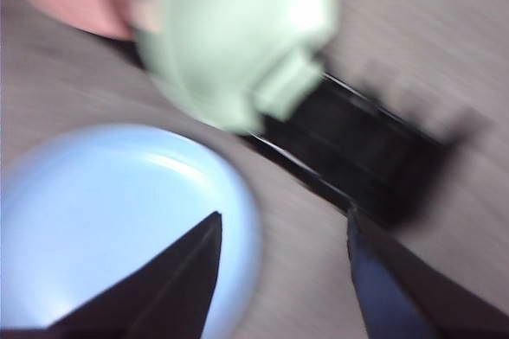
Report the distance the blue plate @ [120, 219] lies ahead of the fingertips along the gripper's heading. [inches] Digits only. 6.6
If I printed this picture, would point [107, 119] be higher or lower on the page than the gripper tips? higher
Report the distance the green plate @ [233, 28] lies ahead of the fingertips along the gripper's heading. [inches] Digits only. 10.0
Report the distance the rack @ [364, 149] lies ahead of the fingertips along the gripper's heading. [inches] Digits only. 9.0
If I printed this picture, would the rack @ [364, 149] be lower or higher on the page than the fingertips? higher
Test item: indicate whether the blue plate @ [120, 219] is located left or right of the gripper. left
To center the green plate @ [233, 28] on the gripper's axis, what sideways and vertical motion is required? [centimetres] left: 4.5, then up: 3.1
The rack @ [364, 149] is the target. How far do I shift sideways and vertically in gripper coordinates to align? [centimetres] right: 7.5, then down: 7.6
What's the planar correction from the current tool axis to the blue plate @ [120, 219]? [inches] left: 5.3, then down: 4.4
